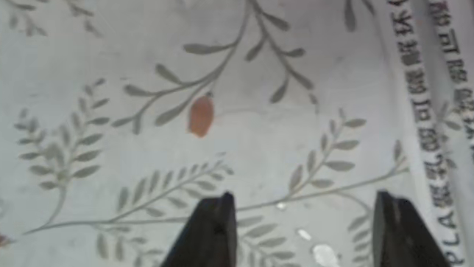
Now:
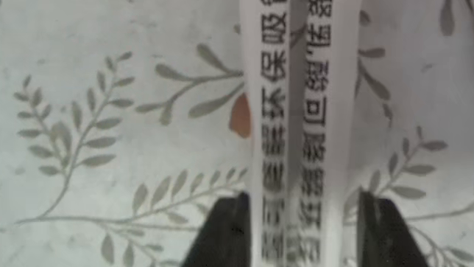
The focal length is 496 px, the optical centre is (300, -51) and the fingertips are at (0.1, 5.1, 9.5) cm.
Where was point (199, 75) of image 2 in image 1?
[159, 90]
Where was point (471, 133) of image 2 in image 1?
[383, 108]
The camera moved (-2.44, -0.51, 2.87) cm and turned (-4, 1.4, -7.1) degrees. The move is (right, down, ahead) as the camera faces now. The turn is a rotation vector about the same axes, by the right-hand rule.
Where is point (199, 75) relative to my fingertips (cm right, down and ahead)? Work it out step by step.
Same point in image 1: (159, 90)
Lens distortion: small
Without the rotation = (159, 90) rotated by (4, -1.4, 7.1) degrees = (134, 35)
Parallax in x = 134 - 199 = -65 px
Pixels from centre = 134 - 300 = -166 px
Depth = (focal length * move right - pixels from centre * move ahead) / parallax = (496 * (-2.44) - (-166) * 2.87) / (-65) = (-1210.24 - (-476.42)) / (-65) = -733.82 / (-65) = 11.3 cm
Right of the camera ≈ -2.3 cm
Down from the camera ≈ 2.7 cm
Offset = (right, down, depth) - fingertips = (-2.3, 2.7, 11.3) - (0.1, 5.1, 9.5) = (-2.4, -2.4, 1.8) cm
Between the fingers? no
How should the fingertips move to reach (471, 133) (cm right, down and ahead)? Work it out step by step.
Same point in image 1: (383, 108)
Lens distortion: small
Without the rotation = (383, 108) rotated by (4, -1.4, 7.1) degrees = (351, 78)
Parallax in x = 351 - 471 = -120 px
Pixels from centre = 351 - 300 = 51 px
Depth = (focal length * move right - pixels from centre * move ahead) / parallax = (496 * (-2.44) - 51 * 2.87) / (-120) = (-1210.24 - 146.37) / (-120) = -1356.61 / (-120) = 11.3 cm
Right of the camera ≈ 3.9 cm
Down from the camera ≈ 3.9 cm
Offset = (right, down, depth) - fingertips = (3.9, 3.9, 11.3) - (0.1, 5.1, 9.5) = (3.8, -1.2, 1.8) cm
Between the fingers? no
